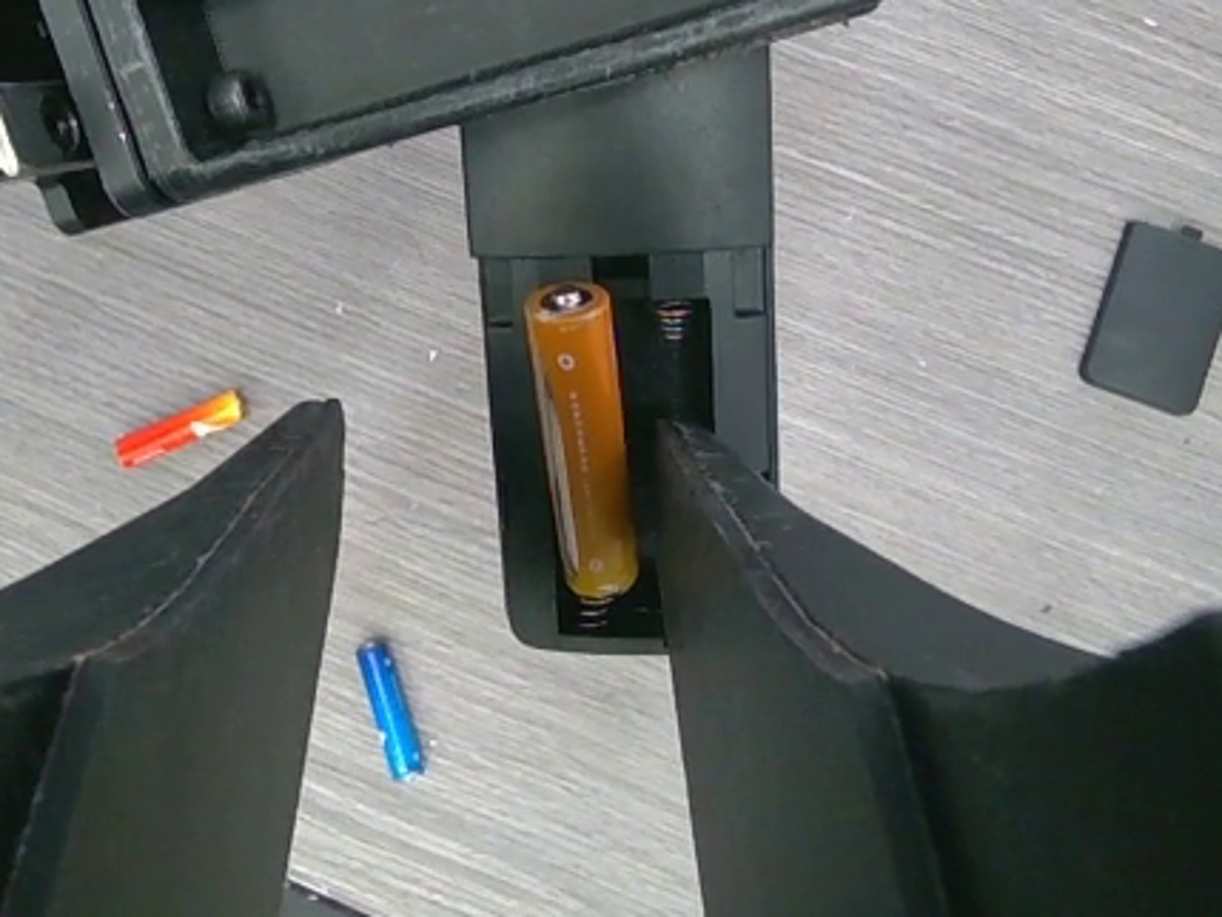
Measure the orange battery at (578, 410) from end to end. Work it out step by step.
Physical size ≈ 4.2 cm
Edge pixels: (565, 283), (600, 602)
Size in the image = √((600 − 565)² + (602 − 283)²) = 321 px
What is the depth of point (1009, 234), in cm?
36.6
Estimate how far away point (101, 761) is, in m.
0.066
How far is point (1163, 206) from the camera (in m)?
0.366
